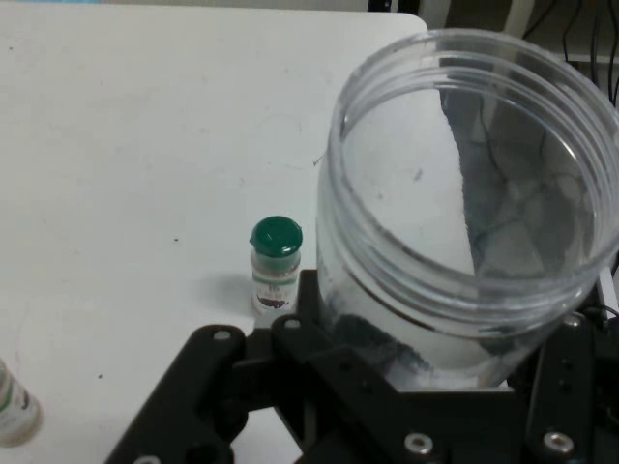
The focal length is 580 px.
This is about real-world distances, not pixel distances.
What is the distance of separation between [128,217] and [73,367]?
151 millimetres

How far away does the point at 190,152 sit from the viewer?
60.3 centimetres

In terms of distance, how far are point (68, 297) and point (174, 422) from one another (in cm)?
43.1

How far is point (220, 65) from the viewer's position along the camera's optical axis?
0.687 m

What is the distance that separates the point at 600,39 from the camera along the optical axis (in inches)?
49.21

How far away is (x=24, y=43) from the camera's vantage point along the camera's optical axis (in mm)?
697

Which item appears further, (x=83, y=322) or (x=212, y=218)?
(x=212, y=218)

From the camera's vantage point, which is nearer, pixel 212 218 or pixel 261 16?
pixel 212 218

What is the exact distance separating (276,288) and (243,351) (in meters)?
0.303

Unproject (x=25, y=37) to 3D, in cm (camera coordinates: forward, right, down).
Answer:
(70.4, -33.9, -23.2)

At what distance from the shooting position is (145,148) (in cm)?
60.3

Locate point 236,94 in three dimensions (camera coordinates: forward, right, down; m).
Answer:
(0.659, -0.082, -0.154)

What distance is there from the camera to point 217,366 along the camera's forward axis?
0.128m

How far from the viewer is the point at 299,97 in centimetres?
66.0

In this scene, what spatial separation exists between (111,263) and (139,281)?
3.3cm

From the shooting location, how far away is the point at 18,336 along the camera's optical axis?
475 mm

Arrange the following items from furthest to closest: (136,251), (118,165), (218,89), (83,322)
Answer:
(218,89) → (118,165) → (136,251) → (83,322)
